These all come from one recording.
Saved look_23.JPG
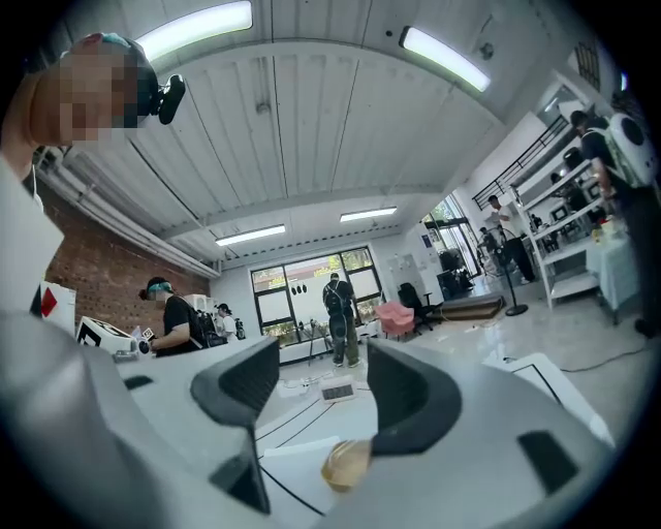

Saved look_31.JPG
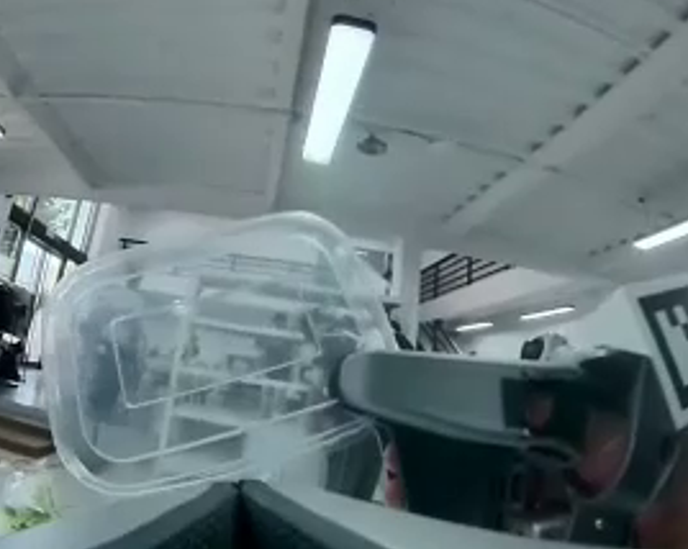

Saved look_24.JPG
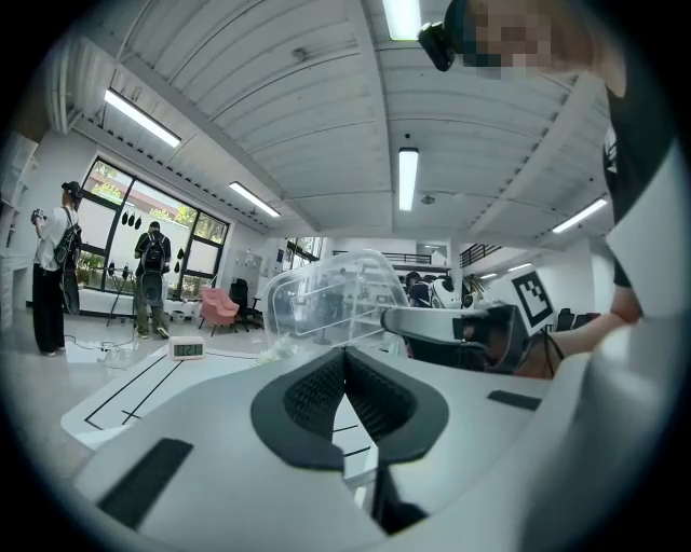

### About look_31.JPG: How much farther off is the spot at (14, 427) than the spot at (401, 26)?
1.4 feet

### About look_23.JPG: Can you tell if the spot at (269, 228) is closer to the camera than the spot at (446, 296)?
Yes

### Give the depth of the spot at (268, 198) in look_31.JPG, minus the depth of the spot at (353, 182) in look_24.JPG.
4.3 feet

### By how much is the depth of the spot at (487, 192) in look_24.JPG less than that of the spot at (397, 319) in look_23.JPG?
2.8 feet

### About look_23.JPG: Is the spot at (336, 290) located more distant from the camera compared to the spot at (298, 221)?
No

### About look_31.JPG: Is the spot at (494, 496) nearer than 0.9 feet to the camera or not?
Yes

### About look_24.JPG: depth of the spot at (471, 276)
16.0 feet

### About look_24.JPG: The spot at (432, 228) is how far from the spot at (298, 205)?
10.2 feet

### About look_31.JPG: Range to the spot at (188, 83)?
7.6 feet

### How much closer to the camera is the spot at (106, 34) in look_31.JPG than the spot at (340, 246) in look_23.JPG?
8.5 feet

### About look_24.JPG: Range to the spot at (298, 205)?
10.8 feet

